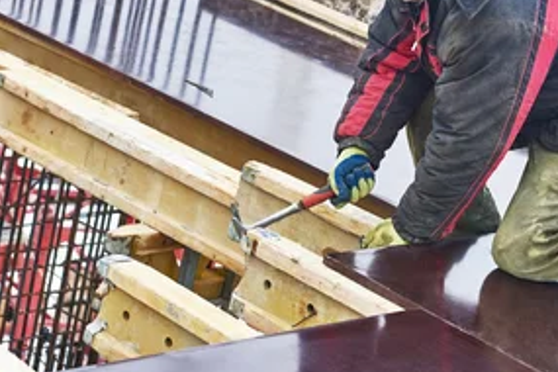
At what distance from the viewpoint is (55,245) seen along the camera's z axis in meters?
8.01

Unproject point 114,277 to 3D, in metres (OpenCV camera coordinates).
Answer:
(-0.47, 0.26, 4.57)

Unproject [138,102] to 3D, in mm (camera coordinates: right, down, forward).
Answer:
(-559, -330, 6387)

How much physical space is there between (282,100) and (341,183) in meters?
1.50

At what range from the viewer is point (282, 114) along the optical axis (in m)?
6.26

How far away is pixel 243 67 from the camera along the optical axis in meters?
6.80

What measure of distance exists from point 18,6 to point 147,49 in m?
0.64

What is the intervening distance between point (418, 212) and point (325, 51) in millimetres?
2575

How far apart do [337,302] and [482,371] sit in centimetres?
51

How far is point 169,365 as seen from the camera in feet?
13.1

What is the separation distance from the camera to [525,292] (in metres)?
4.98

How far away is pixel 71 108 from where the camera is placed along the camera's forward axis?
17.8 ft

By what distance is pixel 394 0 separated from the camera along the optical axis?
5003 mm

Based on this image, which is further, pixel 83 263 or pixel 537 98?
pixel 83 263

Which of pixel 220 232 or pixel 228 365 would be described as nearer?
pixel 228 365

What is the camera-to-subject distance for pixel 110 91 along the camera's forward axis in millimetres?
6483

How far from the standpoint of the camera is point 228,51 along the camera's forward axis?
6997 millimetres

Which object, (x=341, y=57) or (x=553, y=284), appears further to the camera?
(x=341, y=57)

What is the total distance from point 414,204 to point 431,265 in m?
0.22

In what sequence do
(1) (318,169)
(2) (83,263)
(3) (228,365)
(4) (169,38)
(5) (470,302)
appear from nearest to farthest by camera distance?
(3) (228,365)
(5) (470,302)
(1) (318,169)
(4) (169,38)
(2) (83,263)

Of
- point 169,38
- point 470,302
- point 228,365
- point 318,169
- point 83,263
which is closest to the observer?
point 228,365

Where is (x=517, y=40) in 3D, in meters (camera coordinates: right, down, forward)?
(0.68, -0.42, 4.59)

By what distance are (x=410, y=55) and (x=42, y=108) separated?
1318mm
